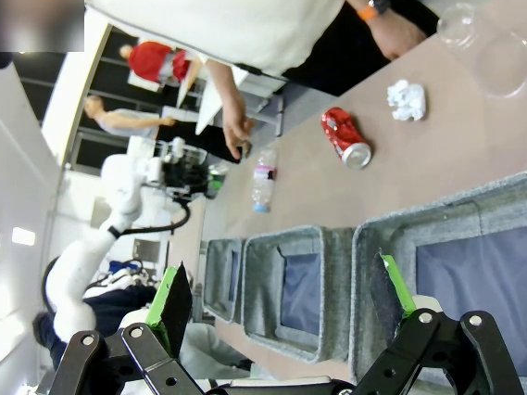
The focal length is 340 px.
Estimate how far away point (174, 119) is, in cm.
303.4
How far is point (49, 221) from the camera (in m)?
4.55
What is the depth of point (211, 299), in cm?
102.1
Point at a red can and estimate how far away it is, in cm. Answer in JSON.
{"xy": [353, 149], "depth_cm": 52.8}
